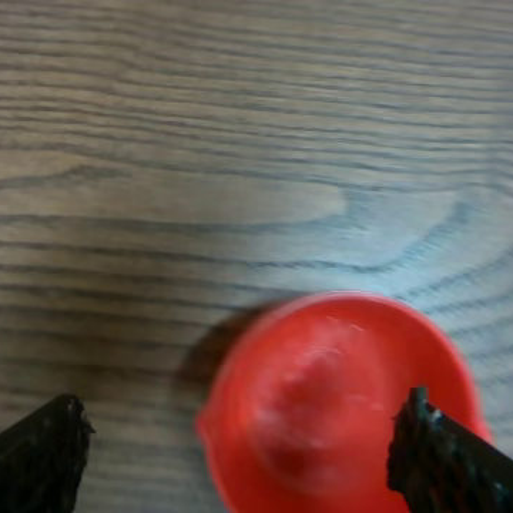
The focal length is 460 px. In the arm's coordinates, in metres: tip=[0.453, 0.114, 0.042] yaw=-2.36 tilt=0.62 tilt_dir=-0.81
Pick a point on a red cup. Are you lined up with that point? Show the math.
Red cup: pixel (339, 385)
Going straight down, the gripper lands at: (242, 399)
Offset right in the picture: about 0.029 m
Offset up in the picture: about 0.004 m
Picture right, in the arm's axes = (cos(yaw), sin(yaw)) = (cos(-2.36), sin(-2.36)) = (-0.710, -0.704)
Picture up, in the arm's axes = (-sin(yaw), cos(yaw)) = (0.704, -0.710)
Move = offset right * picture right + offset up * picture up = 0.029 * (-0.710, -0.704) + 0.004 * (0.704, -0.710) = (-0.018, -0.023) m
Goal = tip + move = (0.453, 0.114) + (-0.018, -0.023) = (0.435, 0.091) m
Distance to move = sqrt((-0.018)^2 + (-0.023)^2) = 0.029 m
Lined up (within 0.02 m)? 0.029 >= 0.02, so no
